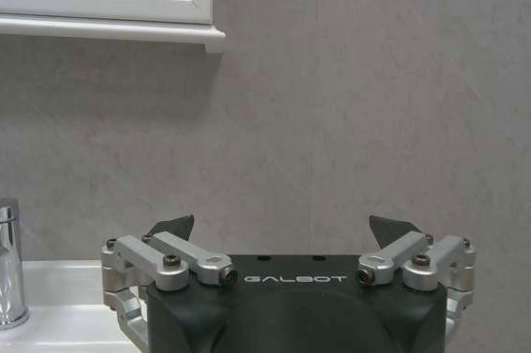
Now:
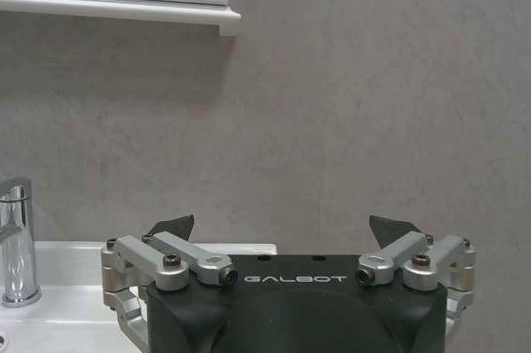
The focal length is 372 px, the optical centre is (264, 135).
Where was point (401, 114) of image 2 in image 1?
[387, 126]
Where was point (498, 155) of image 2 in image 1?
[484, 164]
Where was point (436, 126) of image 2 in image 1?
[422, 138]
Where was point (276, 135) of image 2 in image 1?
[265, 149]
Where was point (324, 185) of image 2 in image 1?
[313, 198]
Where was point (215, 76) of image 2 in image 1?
[202, 92]
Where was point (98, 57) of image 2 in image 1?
[85, 76]
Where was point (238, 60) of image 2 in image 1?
[225, 76]
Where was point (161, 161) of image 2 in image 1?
[150, 178]
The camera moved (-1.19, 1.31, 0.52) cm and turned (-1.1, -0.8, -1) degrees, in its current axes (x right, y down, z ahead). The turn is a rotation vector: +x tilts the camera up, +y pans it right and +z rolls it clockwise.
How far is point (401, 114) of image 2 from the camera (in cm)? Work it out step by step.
Match in image 1: (387, 126)
Lens distortion: small
With the camera's turn undone = (387, 126) rotated by (1.1, 0.8, 1) degrees = (393, 121)
Parallax in x = 393 - 401 = -8 px, too small to triangulate
Estimated depth ≈ 65.3 cm
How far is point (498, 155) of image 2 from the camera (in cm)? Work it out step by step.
Match in image 1: (484, 164)
Lens distortion: small
With the camera's turn undone = (484, 164) rotated by (1.1, 0.8, 1) degrees = (490, 161)
Parallax in x = 490 - 498 = -8 px, too small to triangulate
Estimated depth ≈ 67.7 cm
